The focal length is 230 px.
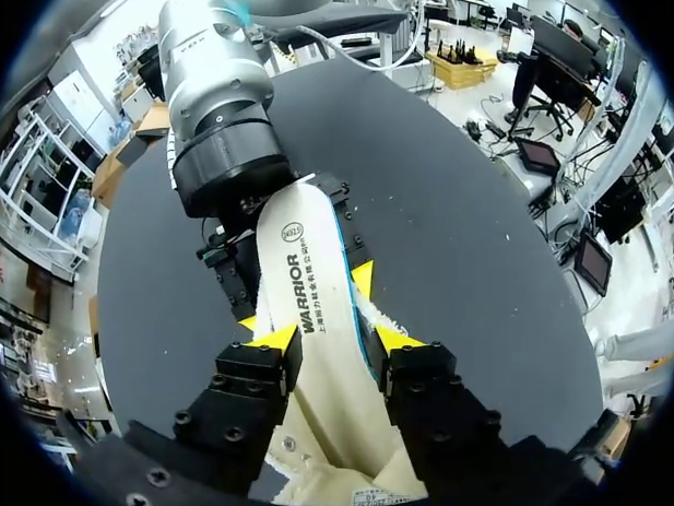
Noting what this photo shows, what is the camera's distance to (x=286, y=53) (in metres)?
0.79

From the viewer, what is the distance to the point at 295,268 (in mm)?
135

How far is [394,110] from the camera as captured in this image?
0.29 m

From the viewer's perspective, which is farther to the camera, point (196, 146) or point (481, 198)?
point (481, 198)

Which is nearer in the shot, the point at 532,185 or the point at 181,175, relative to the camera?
the point at 181,175

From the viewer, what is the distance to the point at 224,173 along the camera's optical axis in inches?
4.10

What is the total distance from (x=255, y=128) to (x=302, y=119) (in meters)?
0.23

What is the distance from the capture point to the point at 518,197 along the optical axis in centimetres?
21.0

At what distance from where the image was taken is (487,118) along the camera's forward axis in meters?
1.28

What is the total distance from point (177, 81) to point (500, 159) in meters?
1.08

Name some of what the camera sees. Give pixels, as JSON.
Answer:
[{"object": "blue underside", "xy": [349, 273]}]

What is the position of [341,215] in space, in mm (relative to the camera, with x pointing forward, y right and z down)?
(173, 3, -28)

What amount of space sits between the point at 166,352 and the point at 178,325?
0.141ft

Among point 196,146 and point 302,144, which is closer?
point 196,146

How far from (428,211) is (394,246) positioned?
5.4cm

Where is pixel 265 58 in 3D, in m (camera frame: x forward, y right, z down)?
(1.006, -0.447, -1.205)

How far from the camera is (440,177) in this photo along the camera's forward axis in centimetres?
23.2

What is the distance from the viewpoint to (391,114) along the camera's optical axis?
0.28 meters
